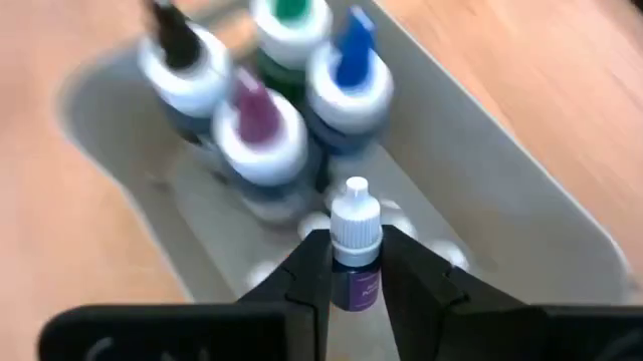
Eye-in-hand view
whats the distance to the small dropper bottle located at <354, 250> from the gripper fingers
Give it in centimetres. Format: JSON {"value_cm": 2}
